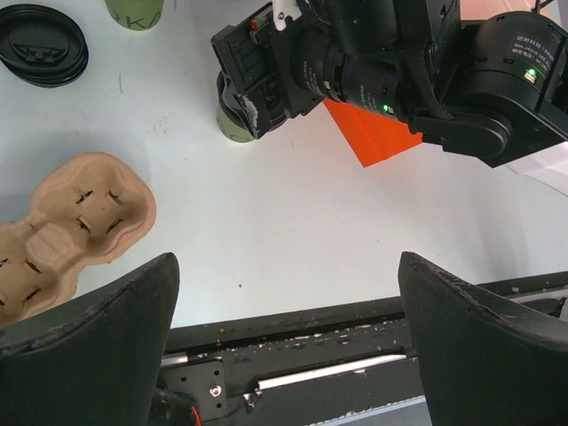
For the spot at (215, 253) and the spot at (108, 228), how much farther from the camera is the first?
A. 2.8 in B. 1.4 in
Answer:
A.
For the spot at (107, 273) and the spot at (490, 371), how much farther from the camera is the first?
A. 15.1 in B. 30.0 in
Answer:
A.
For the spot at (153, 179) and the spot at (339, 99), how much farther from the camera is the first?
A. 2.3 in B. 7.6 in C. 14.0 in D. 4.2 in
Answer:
B.
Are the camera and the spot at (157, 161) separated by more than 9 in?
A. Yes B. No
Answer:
A.
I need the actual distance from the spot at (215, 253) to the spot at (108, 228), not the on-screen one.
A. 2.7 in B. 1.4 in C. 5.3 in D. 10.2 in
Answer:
C.
